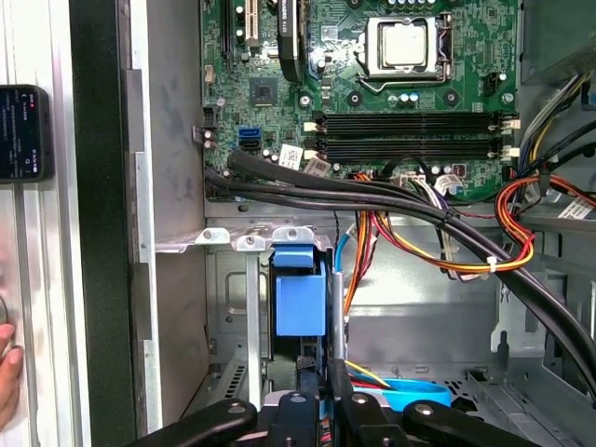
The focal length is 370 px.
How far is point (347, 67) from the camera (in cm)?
28.8
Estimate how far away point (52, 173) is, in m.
0.317
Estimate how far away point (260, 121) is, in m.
0.293
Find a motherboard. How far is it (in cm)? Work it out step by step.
Pixel: (375, 88)
Edge pixels: (203, 100), (514, 100)
Apparent size = 514 - 203 = 311 px
Physical size ~ 24.4 cm
Distance = focal length * physical size / apparent size = 370 * 24.4 / 311 = 29.0 cm
